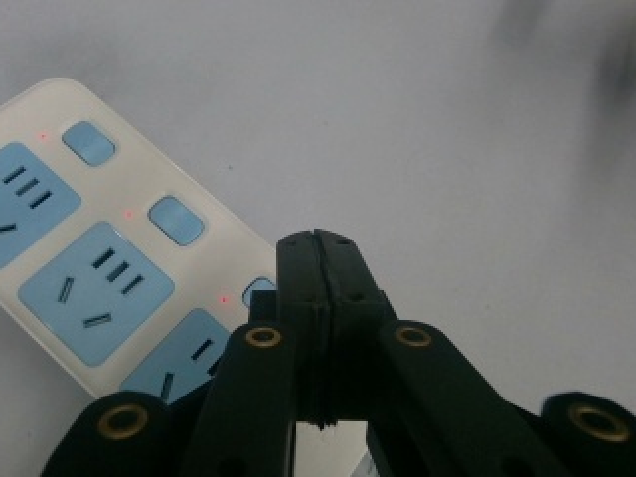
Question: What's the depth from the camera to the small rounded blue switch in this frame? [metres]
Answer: It's about 0.149 m away.

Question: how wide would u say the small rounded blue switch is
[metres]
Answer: The small rounded blue switch: about 0.011 m.

